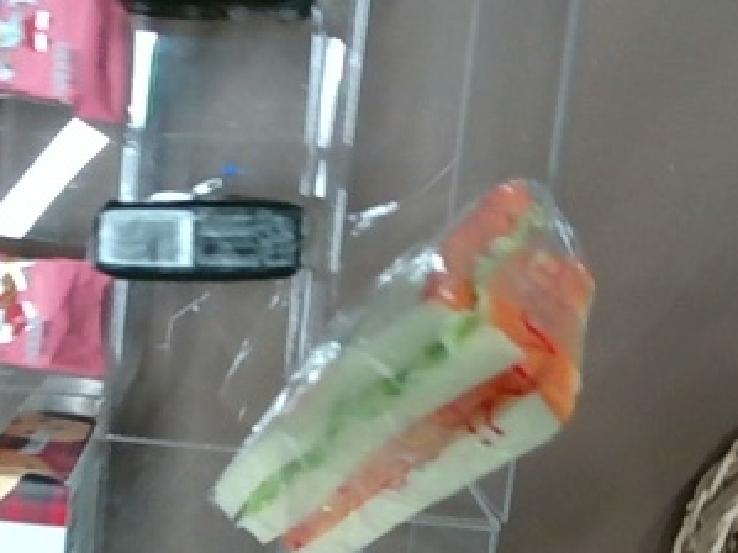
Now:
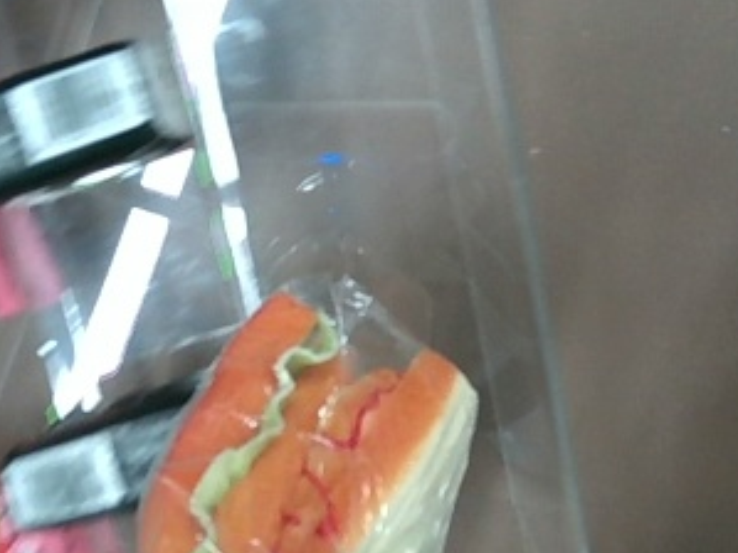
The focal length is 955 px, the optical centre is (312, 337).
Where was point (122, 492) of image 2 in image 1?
[191, 262]
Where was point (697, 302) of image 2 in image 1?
[611, 294]
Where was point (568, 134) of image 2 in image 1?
[558, 132]
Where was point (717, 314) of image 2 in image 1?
[623, 308]
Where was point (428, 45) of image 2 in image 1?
[475, 26]
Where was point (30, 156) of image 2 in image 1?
out of view
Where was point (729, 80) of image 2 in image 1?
[685, 131]
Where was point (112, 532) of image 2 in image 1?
[106, 330]
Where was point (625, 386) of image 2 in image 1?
hidden
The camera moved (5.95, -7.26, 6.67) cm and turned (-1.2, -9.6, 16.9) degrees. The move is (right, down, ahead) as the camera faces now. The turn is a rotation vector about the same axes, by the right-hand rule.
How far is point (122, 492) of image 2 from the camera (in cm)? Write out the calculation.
Same point in image 1: (191, 262)
Lens distortion: small
Without the rotation = (191, 262) rotated by (1.2, 9.6, -16.9) degrees = (330, 258)
Parallax in y = 258 - 492 = -234 px
Pixels from centre = 258 - 337 = -79 px
Depth = (focal length · move down - pixels from centre · move ahead) / parallax = (955 · (-7.26) - (-79) · 6.67) / (-234) = (-6933.3 - (-526.93)) / (-234) = -6406.37 / (-234) = 27.4 cm
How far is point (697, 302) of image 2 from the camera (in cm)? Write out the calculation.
Same point in image 1: (611, 294)
Lens distortion: small
Without the rotation = (611, 294) rotated by (1.2, 9.6, -16.9) degrees = (766, 155)
Parallax in y = 155 - 302 = -147 px
Pixels from centre = 155 - 337 = -182 px
Depth = (focal length · move down - pixels from centre · move ahead) / parallax = (955 · (-7.26) - (-182) · 6.67) / (-147) = (-6933.3 - (-1213.94)) / (-147) = -5719.36 / (-147) = 38.9 cm
